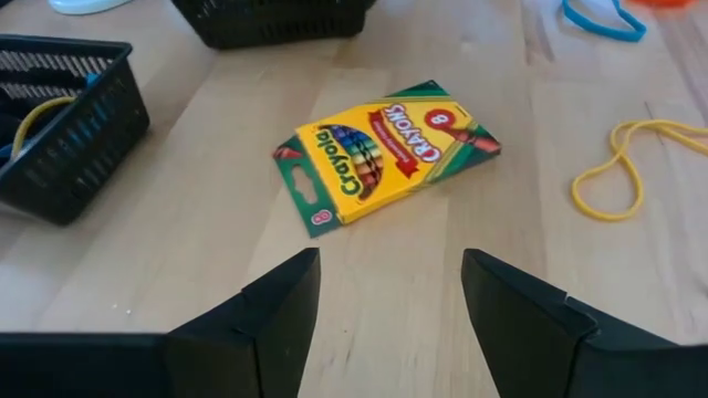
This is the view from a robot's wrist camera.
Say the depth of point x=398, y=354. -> about 15.0 cm
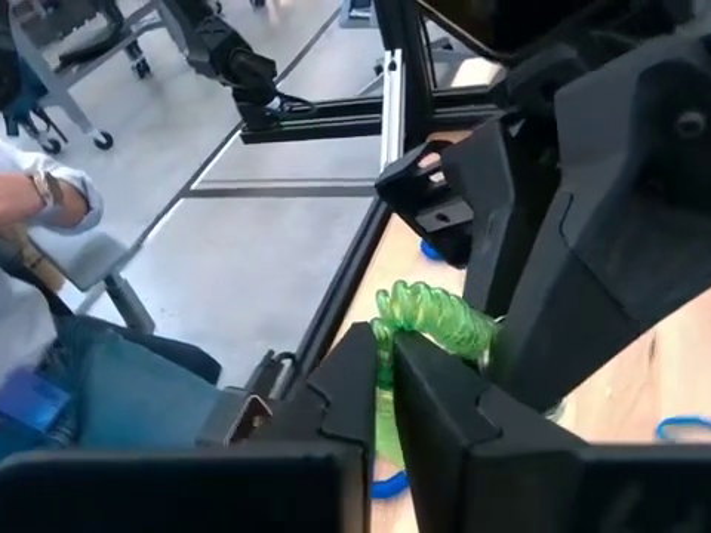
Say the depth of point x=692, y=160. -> about 10.7 cm
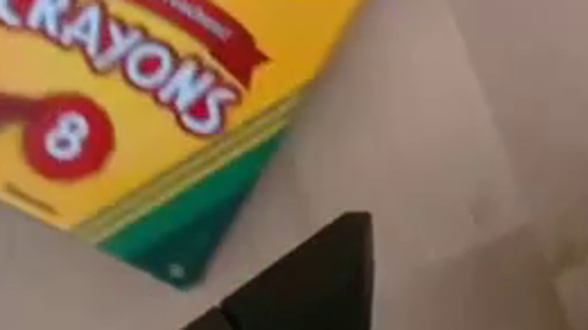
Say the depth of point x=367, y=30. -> about 16.6 cm
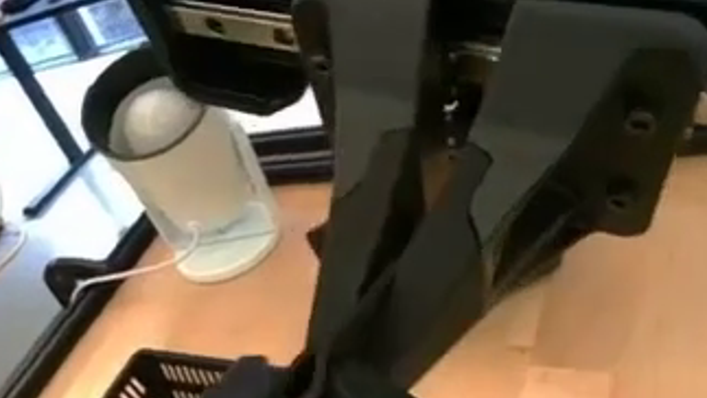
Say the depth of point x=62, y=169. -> about 315.1 cm
